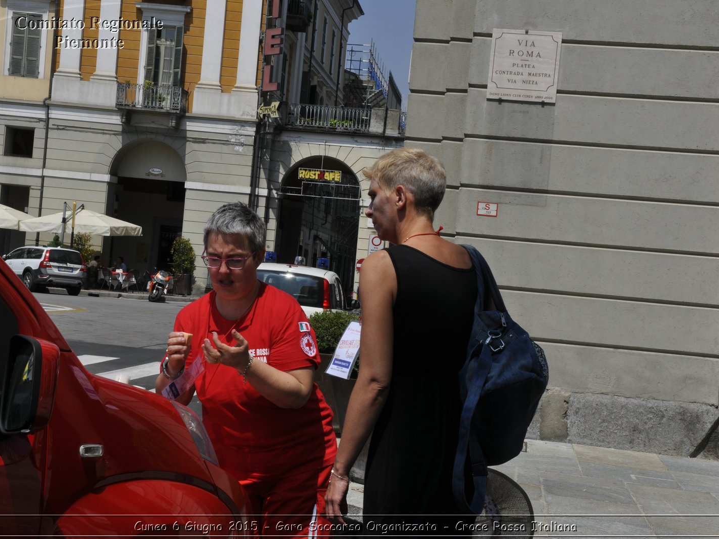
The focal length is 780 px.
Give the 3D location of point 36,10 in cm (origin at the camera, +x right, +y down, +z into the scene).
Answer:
(-1315, -1057, 3185)

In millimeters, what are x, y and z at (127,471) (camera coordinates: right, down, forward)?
(-626, 544, 2107)

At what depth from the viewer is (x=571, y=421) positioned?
7477 mm

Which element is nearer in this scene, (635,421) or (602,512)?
(602,512)

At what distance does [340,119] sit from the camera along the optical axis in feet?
113

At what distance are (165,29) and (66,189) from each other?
779cm

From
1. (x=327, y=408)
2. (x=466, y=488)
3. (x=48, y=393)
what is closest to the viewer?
(x=48, y=393)

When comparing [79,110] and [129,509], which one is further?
[79,110]

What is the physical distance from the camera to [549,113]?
301 inches

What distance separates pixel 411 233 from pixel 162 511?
123cm

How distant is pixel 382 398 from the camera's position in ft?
8.40

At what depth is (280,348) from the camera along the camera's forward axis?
301 centimetres

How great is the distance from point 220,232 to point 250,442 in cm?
82

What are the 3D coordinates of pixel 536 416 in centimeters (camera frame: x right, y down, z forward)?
(169, 141, 749)

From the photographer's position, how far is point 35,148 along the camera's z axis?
32381 millimetres

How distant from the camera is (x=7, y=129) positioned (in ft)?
106

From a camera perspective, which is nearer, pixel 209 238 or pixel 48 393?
pixel 48 393

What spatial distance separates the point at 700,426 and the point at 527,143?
10.2 feet

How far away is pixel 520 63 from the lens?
7.69 metres

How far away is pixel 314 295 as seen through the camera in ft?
38.8

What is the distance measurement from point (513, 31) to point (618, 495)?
4.47 metres

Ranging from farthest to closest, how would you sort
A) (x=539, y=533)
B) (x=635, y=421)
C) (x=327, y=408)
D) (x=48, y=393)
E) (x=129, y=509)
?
1. (x=635, y=421)
2. (x=539, y=533)
3. (x=327, y=408)
4. (x=129, y=509)
5. (x=48, y=393)

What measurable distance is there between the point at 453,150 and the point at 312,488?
18.3ft
